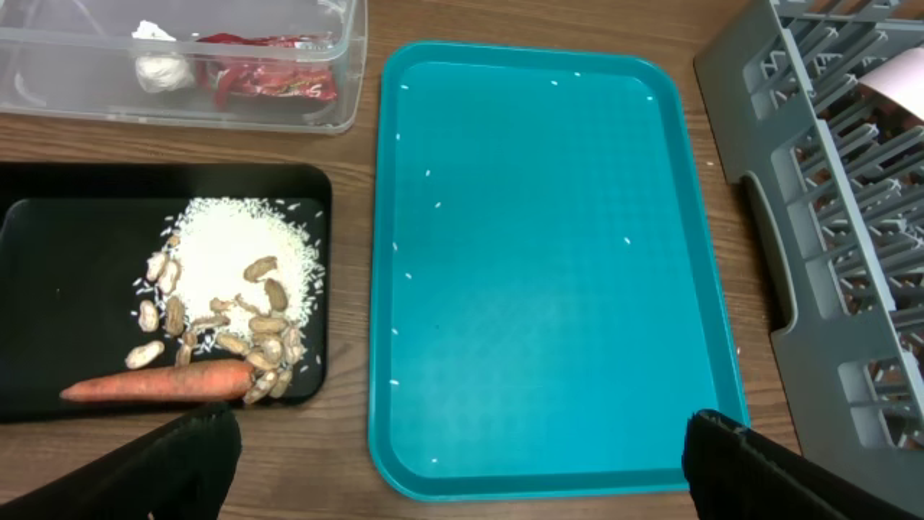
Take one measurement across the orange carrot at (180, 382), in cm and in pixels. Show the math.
Real size: about 12.7 cm
Endpoints: (62, 390), (251, 378)
Size in pixels = sqrt((251 - 62)^2 + (390 - 378)^2) = 189 px
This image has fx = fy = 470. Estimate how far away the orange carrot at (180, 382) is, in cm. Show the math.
Distance = focal length * real size / size in pixels = 470 * 12.7 / 189 = 31.6 cm
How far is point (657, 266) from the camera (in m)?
0.42
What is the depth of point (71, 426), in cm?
32.3
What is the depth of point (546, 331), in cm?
39.1
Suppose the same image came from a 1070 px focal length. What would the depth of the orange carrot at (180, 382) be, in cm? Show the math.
Distance = focal length * real size / size in pixels = 1070 * 12.7 / 189 = 71.9 cm
